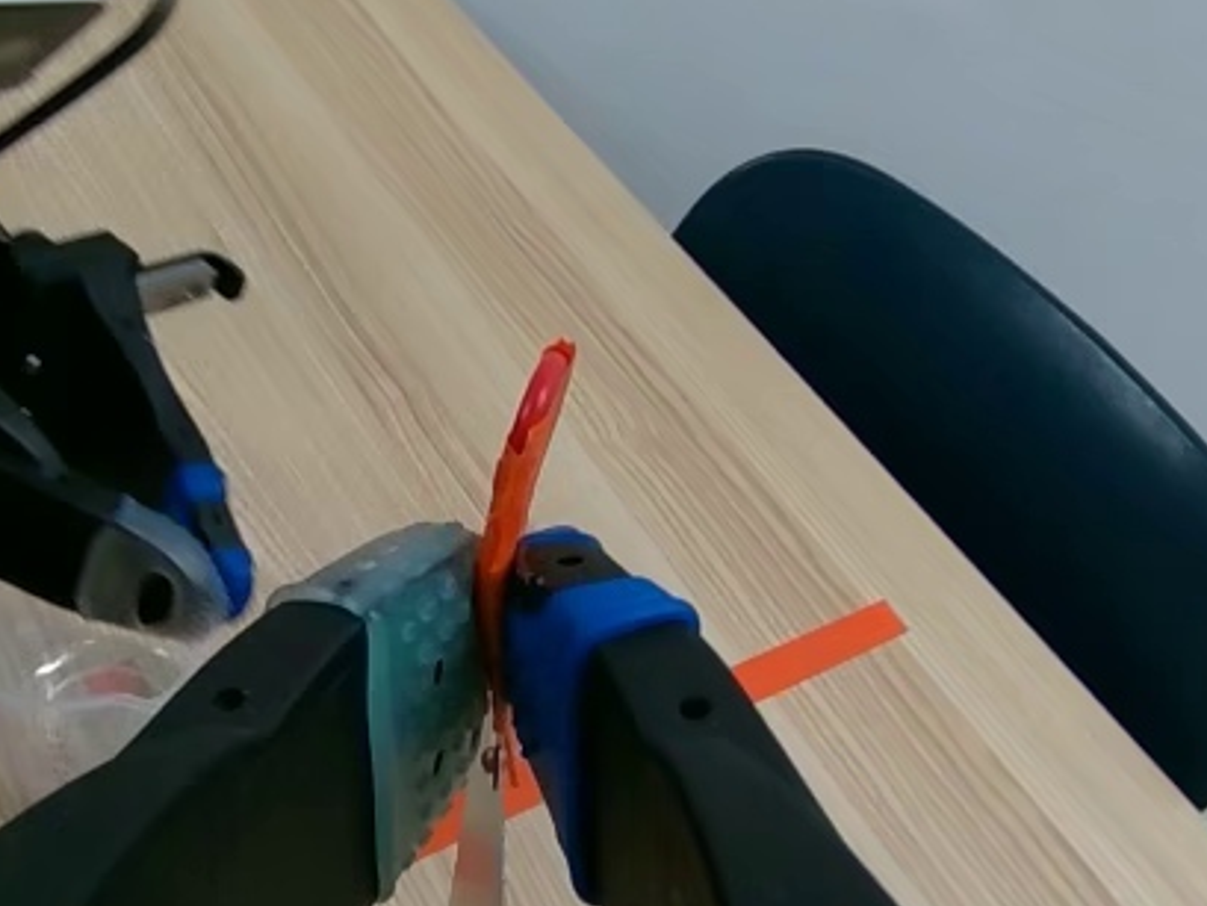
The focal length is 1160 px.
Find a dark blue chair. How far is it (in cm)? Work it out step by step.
Position in the image: (1001, 461)
Endpoints: (936, 519), (1117, 354)
Span in the image = √((1117 − 936)² + (519 − 354)²) = 245 px
Real span ≈ 12.3 cm
Distance = focal length × real span / span in the image = 1160 × 12.3 / 245 = 58.2 cm
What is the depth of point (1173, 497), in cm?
55.5
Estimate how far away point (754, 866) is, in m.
0.070
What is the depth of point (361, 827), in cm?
10.3
